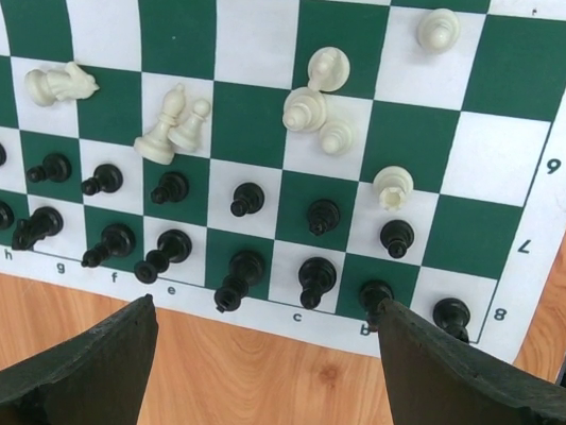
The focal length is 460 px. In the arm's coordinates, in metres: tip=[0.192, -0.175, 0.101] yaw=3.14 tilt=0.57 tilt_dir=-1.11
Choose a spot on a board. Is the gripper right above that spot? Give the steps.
Board: pixel (483, 115)
Going straight down, the gripper lands at: (308, 236)
Offset right in the image ~ 0.069 m
Offset up in the image ~ 0.054 m
Image right, in the arm's axes = (cos(yaw), sin(yaw)) = (cos(3.14), sin(3.14)) = (-1.000, 0.002)
Image up, in the arm's axes = (-sin(yaw), cos(yaw)) = (-0.002, -1.000)
Move = offset right * image right + offset up * image up = 0.069 * (-1.000, 0.002) + 0.054 * (-0.002, -1.000) = (-0.069, -0.054) m
Goal = tip + move = (0.192, -0.175) + (-0.069, -0.054) = (0.123, -0.229) m
Distance to move = sqrt((-0.069)**2 + (-0.054)**2) = 0.088 m
Lined up (within 0.02 m)? 0.088 >= 0.02, so no
